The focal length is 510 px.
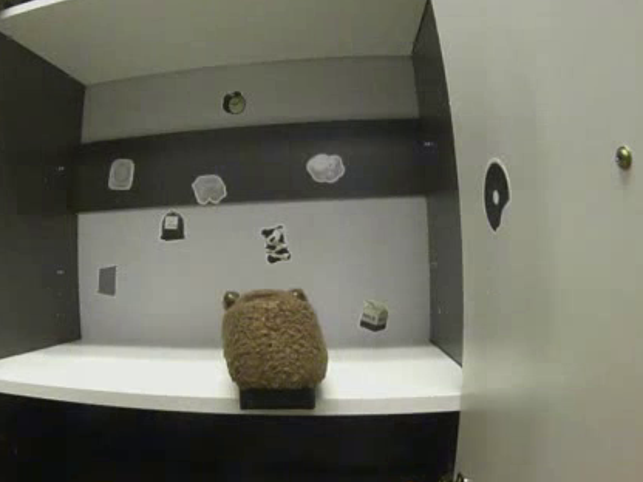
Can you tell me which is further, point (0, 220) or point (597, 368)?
point (0, 220)

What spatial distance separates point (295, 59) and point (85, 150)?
0.346m

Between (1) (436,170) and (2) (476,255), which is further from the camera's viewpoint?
(1) (436,170)

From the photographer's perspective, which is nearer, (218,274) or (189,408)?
(189,408)

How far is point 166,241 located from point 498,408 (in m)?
0.520

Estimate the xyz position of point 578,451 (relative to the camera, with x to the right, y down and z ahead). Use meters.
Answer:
(0.111, 0.097, 0.169)

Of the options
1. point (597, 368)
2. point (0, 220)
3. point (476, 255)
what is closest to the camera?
point (597, 368)

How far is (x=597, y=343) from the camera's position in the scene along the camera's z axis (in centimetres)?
16.8

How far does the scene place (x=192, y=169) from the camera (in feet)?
2.185

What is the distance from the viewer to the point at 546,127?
20.8 cm

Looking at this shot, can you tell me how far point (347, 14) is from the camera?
1.745 feet

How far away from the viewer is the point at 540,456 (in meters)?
0.205

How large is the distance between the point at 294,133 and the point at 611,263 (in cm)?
55.5

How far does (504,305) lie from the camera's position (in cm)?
27.3

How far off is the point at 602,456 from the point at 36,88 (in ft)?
2.270

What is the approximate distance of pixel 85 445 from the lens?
2.002 ft

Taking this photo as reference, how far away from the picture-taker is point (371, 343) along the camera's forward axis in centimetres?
65.0

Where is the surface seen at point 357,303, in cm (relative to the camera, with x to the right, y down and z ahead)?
(5.0, 9.4, 65.4)

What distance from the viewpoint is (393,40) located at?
0.606 meters

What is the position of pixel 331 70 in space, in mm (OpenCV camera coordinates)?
(19, -277, 671)

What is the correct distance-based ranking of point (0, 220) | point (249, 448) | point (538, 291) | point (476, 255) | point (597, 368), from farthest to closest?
point (249, 448) > point (0, 220) > point (476, 255) > point (538, 291) > point (597, 368)

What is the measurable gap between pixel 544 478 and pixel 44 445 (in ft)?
1.912

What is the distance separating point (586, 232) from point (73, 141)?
0.678m
